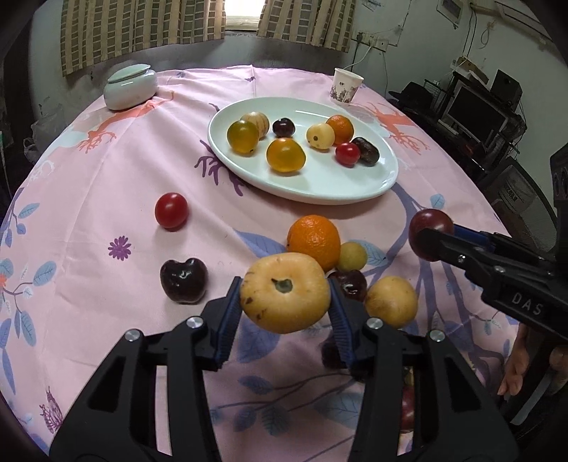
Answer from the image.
Can I get the width of the tan fruit near <284, 291>?
=> ~1.7 inches
Give the depth of the tan fruit near <284, 291> relative to the camera.
=> ~3.9 inches
How far does the small yellow fruit near <351, 254> lie from the point of view of this shot?
=> ~6.7 inches
